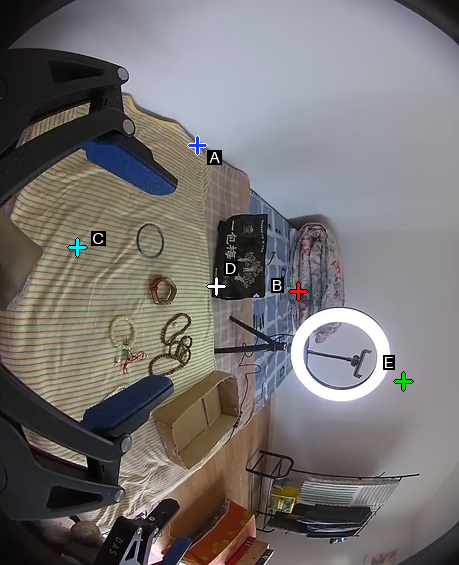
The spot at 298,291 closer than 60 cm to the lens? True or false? False
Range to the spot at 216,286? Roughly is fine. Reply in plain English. Somewhere near 59 cm.
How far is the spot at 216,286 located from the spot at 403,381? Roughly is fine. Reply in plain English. Roughly 183 cm.
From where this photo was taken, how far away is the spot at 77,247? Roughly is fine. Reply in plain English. 27 cm, roughly.
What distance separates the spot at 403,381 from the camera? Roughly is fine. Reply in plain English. It's roughly 130 cm from the lens.
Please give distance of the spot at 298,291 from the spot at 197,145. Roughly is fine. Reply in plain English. It comes to 106 cm.
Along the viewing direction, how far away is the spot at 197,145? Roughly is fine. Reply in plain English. About 51 cm.
